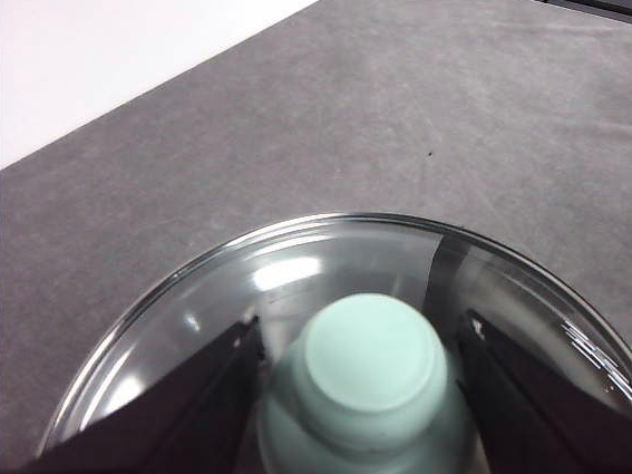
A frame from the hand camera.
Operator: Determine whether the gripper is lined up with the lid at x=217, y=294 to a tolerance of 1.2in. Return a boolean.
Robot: False
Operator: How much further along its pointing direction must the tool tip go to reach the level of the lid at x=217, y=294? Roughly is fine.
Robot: Approximately 4cm.
